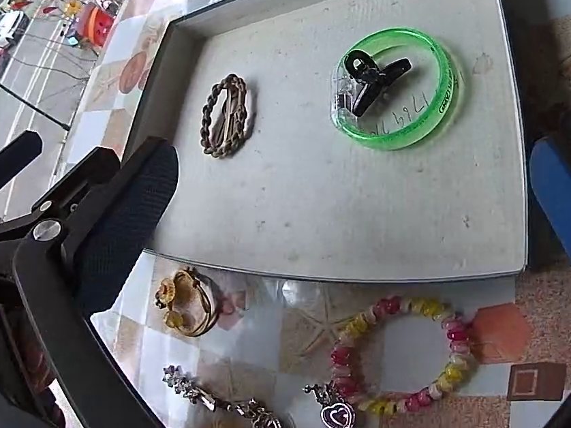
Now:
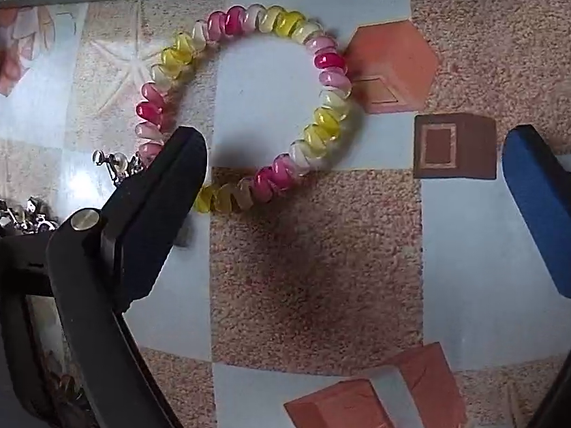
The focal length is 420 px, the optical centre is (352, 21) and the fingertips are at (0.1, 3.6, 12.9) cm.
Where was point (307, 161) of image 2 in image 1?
[441, 391]
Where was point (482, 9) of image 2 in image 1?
[567, 289]
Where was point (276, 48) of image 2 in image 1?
[423, 322]
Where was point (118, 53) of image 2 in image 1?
[313, 316]
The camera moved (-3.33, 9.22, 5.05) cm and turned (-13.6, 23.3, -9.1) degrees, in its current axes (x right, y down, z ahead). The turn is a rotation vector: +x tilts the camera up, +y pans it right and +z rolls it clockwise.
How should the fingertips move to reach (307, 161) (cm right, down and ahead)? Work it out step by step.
Match in image 1: (441, 391)
Lens distortion: too large to triangulate
Depth by eye: about 11.5 cm
Right of the camera: about -1.3 cm
Down from the camera: about 4.0 cm
Offset = (right, down, depth) - fingertips = (-1.3, 4.0, 11.5) - (0.1, 3.6, 12.9) = (-1.4, 0.4, -1.4) cm
Between the fingers? yes
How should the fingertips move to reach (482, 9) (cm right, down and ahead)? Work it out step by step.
Match in image 1: (567, 289)
Lens distortion: too large to triangulate
Depth by eye: about 13.7 cm
Right of the camera: about 4.4 cm
Down from the camera: about -0.4 cm
Offset = (right, down, depth) - fingertips = (4.4, -0.4, 13.7) - (0.1, 3.6, 12.9) = (4.3, -4.0, 0.8) cm
Between the fingers? no
